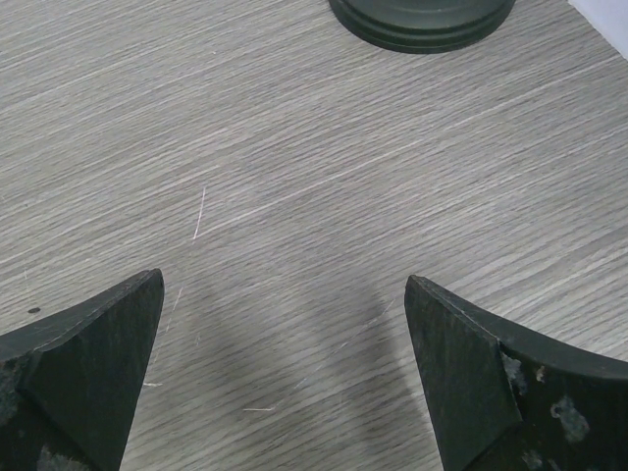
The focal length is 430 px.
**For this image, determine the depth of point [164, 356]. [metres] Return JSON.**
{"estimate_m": 0.181}

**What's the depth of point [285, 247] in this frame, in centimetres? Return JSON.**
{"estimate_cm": 19.9}

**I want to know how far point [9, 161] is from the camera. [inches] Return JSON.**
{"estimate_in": 8.8}

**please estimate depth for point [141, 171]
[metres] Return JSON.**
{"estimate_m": 0.218}

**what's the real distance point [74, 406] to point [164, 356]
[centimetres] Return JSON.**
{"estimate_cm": 9.5}

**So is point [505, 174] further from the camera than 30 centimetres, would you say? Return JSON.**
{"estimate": false}

